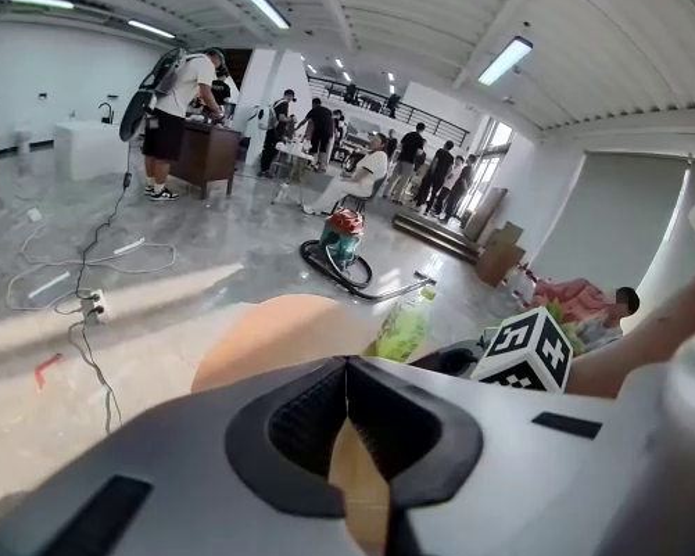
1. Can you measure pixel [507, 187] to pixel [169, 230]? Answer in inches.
roughly 211.7 inches
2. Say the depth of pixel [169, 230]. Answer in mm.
roughly 1236 millimeters
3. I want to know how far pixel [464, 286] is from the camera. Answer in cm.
roughly 243.3 centimeters
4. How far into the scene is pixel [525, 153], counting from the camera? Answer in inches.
roughly 119.8 inches
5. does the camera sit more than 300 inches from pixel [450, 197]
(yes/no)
no
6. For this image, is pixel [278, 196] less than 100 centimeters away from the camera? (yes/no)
no
